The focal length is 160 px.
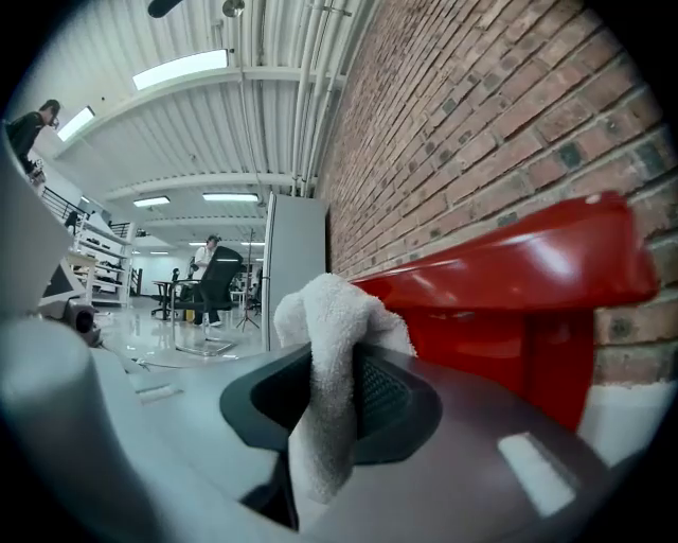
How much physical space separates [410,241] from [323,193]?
185.5cm

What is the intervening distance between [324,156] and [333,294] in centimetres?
262.3

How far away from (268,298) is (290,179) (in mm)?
2509

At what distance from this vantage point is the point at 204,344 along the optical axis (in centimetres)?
130.8

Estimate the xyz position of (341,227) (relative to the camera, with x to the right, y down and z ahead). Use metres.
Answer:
(0.037, -0.299, 1.210)

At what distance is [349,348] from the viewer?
85mm

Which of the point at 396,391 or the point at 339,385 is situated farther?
the point at 339,385

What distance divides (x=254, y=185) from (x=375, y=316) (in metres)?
3.722

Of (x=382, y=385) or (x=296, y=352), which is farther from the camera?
(x=296, y=352)

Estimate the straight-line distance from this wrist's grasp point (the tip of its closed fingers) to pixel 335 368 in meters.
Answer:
0.027

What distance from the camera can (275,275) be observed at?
1.305 metres

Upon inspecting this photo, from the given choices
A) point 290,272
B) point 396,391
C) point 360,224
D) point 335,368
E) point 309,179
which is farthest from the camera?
point 309,179

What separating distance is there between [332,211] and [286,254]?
2.022ft

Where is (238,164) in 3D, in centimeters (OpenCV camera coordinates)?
(-182.5, -189.1, 242.1)

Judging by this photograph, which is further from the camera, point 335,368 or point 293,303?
point 293,303

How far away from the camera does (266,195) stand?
332.0 centimetres

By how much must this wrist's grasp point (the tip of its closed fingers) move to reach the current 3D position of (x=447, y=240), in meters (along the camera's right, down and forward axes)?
(0.277, -0.117, 0.237)

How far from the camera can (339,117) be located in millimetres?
1316

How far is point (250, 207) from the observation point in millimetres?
3730

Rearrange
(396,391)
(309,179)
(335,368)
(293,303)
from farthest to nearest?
(309,179) > (293,303) > (335,368) > (396,391)

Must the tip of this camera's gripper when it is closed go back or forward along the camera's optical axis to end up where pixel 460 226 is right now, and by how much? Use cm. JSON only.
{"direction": "forward", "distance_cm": 20.0}

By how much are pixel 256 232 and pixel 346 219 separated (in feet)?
12.953

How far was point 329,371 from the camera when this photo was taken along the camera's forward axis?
0.080m

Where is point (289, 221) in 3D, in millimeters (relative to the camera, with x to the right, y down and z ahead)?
(-441, -423, 1438)

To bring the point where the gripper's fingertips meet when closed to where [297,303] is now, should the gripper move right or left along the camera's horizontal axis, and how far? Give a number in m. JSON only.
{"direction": "left", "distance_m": 0.021}

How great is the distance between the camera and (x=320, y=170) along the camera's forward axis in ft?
8.021

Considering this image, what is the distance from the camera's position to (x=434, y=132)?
33.3 centimetres
